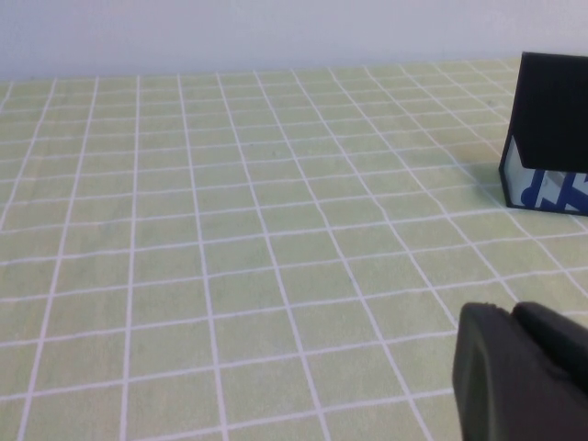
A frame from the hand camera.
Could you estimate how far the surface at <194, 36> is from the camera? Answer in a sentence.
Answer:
The surface at <194, 36> sits about 27.9 in away.
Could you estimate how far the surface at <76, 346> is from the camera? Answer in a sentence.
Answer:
The surface at <76, 346> sits about 13.0 in away.
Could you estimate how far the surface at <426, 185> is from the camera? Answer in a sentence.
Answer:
The surface at <426, 185> sits about 19.5 in away.
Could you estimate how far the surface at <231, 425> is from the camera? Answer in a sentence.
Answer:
The surface at <231, 425> sits about 11.2 in away.
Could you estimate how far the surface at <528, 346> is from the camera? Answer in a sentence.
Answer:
The surface at <528, 346> sits about 3.9 in away.
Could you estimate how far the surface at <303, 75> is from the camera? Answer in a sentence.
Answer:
The surface at <303, 75> sits about 29.3 in away.
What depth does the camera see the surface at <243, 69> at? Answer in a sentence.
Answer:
That's 29.3 in.
